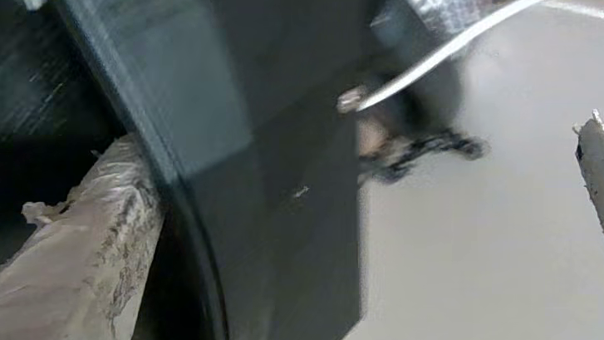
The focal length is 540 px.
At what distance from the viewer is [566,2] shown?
0.441 m

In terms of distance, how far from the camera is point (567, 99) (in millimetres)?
428

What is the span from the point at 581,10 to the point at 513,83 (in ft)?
0.263

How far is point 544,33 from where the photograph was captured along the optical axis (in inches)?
17.80

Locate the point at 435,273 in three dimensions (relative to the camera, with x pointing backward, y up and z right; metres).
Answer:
(-0.443, -0.087, 0.112)

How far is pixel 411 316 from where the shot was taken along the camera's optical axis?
0.443 meters

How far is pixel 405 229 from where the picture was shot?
467mm

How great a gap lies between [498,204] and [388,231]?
0.098m

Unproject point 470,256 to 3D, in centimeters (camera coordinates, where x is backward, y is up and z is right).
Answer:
(-43.3, -7.1, 13.9)

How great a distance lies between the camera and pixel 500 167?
1.445 feet

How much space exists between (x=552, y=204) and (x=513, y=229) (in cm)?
3.7

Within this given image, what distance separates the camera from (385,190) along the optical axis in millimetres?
487

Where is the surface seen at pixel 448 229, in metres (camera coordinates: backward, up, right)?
(-0.448, -0.050, 0.124)

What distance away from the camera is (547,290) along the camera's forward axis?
397 mm

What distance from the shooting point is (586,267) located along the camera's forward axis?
1.273 ft
